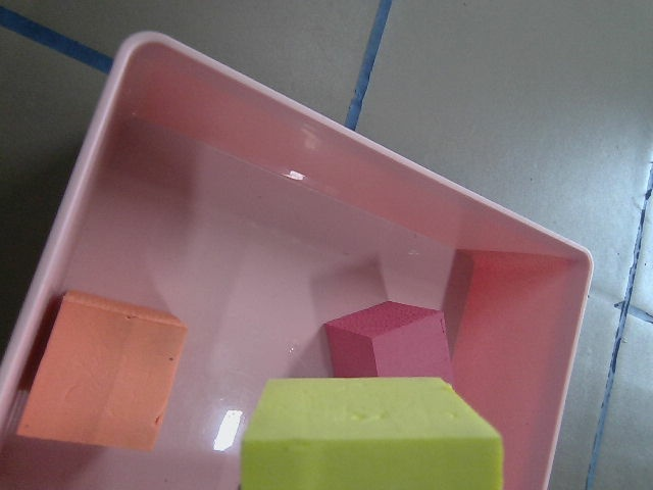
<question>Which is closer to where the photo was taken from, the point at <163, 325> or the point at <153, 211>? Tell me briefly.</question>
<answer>That would be the point at <163, 325>.</answer>
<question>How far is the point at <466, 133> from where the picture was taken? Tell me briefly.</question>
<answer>Somewhere near 416 millimetres.</answer>
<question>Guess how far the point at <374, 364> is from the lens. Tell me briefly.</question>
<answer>Somewhere near 298 millimetres.</answer>
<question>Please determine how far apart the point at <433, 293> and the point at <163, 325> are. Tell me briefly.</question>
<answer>Close to 231 millimetres.</answer>
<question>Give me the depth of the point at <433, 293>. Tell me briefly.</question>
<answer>393 millimetres from the camera.</answer>
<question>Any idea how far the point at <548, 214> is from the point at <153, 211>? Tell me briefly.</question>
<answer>I get 374 millimetres.</answer>
